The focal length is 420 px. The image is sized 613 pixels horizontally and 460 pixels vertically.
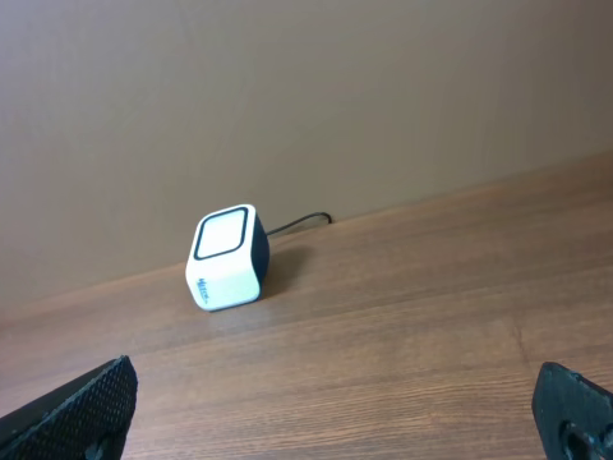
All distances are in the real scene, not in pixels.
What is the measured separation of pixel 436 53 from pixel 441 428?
43.8cm

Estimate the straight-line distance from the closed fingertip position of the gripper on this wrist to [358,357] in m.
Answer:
0.289

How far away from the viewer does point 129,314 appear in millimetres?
616

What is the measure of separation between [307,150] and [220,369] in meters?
0.323

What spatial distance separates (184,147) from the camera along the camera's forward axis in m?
0.627

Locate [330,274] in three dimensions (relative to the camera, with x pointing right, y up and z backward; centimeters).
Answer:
(3.0, -5.5, -51.5)

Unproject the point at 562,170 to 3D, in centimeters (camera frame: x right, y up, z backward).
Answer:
(34.7, 8.1, -53.6)

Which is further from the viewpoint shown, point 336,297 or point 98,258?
point 98,258

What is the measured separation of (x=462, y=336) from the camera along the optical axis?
1.124ft

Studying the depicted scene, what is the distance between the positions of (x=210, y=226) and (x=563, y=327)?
43.0 centimetres

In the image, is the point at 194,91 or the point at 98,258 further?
the point at 98,258

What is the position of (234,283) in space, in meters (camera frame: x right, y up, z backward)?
(-0.086, -0.064, -0.508)

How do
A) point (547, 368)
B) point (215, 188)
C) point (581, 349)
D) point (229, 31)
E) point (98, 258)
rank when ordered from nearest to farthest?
point (547, 368) < point (581, 349) < point (229, 31) < point (215, 188) < point (98, 258)

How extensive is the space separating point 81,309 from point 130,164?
25.4cm

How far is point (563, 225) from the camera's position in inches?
16.78

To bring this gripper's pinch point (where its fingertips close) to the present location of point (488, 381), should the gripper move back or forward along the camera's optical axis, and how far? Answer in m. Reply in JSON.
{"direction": "forward", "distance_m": 0.200}

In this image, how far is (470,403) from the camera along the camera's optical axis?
28.5 cm

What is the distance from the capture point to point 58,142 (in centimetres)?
65.2

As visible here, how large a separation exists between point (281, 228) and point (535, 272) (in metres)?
0.389

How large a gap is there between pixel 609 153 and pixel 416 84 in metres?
0.278

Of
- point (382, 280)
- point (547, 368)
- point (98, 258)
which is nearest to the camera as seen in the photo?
point (547, 368)

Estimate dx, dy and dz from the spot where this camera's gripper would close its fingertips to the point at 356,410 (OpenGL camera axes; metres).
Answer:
(0.033, -0.105, -0.222)

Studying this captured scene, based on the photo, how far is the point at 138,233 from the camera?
0.712 meters

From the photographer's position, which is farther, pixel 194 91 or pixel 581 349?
pixel 194 91

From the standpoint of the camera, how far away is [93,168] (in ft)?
2.182

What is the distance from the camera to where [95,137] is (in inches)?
25.18

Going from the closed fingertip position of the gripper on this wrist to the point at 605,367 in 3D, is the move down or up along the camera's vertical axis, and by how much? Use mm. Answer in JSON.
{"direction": "down", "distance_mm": 60}
